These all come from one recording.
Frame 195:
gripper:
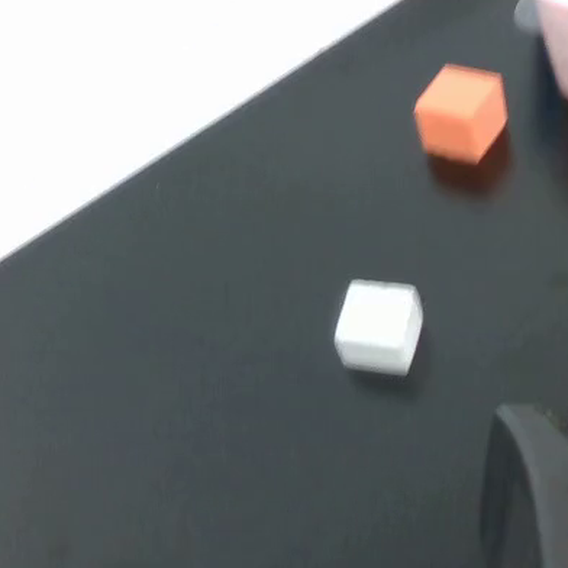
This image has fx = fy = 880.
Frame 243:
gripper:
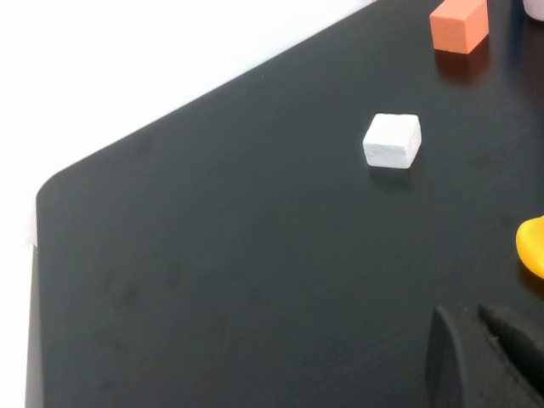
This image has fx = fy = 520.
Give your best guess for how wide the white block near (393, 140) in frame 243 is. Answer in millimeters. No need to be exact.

Approx. 47 millimeters

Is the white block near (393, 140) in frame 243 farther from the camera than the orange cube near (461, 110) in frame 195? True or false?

False

